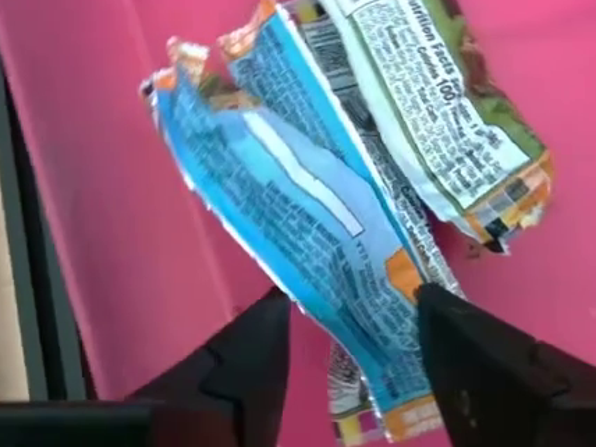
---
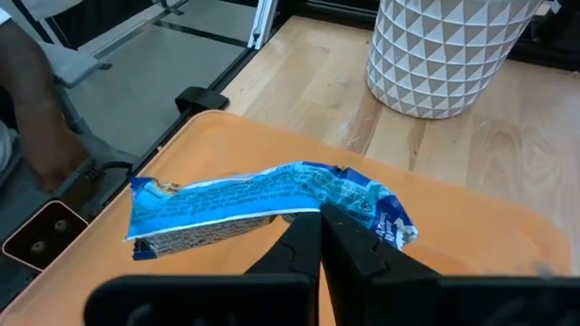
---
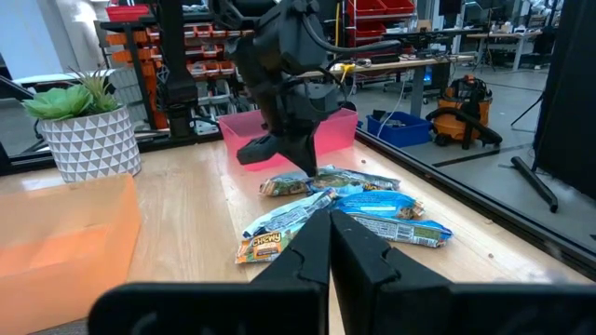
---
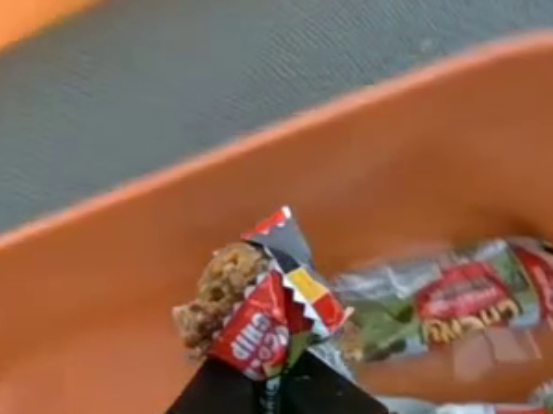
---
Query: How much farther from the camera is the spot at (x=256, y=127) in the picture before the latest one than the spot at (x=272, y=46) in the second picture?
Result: 12.2 inches.
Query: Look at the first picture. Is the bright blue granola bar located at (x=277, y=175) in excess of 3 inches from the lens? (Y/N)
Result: Y.
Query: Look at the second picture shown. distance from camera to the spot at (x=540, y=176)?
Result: 10.9 inches.
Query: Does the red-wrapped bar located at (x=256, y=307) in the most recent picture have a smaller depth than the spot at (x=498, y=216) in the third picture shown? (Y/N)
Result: Y.
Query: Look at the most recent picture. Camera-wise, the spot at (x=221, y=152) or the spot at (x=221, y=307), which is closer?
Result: The spot at (x=221, y=307).
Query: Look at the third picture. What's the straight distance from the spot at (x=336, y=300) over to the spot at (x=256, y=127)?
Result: 20.5 inches.
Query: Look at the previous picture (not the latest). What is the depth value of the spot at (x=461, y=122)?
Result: 107.7 inches.
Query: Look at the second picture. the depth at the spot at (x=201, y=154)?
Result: 11.5 inches.
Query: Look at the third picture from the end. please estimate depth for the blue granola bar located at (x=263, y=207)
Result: 4.2 inches.
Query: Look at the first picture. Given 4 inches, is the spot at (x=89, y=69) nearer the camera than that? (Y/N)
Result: N.
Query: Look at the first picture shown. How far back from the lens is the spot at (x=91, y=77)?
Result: 6.4 inches.
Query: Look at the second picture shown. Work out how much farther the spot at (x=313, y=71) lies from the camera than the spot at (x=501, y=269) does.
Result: 6.4 inches.
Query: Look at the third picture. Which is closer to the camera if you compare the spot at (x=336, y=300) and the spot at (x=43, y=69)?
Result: The spot at (x=336, y=300).
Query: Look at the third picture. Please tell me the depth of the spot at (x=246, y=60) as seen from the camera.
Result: 14.4 inches.
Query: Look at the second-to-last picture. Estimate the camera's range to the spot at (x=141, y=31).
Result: 95.8 inches.
